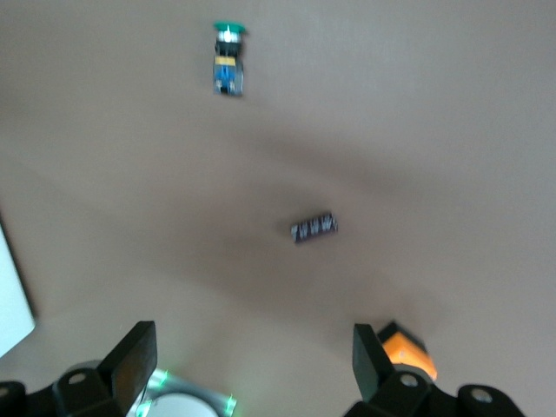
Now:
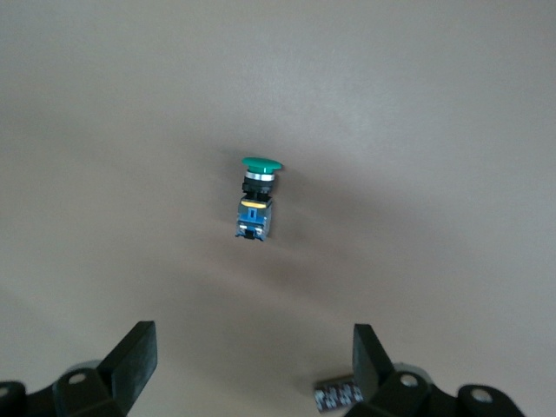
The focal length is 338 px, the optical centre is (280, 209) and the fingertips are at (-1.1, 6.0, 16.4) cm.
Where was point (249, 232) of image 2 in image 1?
[224, 89]
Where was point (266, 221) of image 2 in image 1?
[237, 79]
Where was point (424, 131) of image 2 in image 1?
out of view
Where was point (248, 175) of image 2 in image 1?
[218, 38]
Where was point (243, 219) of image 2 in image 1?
[218, 77]
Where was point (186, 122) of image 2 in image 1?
out of view
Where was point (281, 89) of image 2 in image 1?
out of view
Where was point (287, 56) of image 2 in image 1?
out of view
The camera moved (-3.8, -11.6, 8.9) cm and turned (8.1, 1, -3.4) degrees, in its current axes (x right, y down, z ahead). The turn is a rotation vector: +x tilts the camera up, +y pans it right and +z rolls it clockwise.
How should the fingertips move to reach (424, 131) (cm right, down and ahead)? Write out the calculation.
Same point in image 1: out of view, so can't triangulate
Depth by eye ~ 32.3 cm
Right of the camera ~ 13.9 cm
Down from the camera ~ -7.6 cm
From the fingertips = (right, down, depth) - fingertips = (13.9, -7.6, 32.3) - (-1.1, 6.0, 16.4) = (15.0, -13.6, 15.9) cm
Between the fingers? no
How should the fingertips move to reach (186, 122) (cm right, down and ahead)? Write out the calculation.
Same point in image 1: out of view, so can't triangulate
Depth by eye ~ 34.6 cm
Right of the camera ~ -9.7 cm
Down from the camera ~ -9.1 cm
From the fingertips = (right, down, depth) - fingertips = (-9.7, -9.1, 34.6) - (-1.1, 6.0, 16.4) = (-8.6, -15.1, 18.2) cm
Between the fingers? no
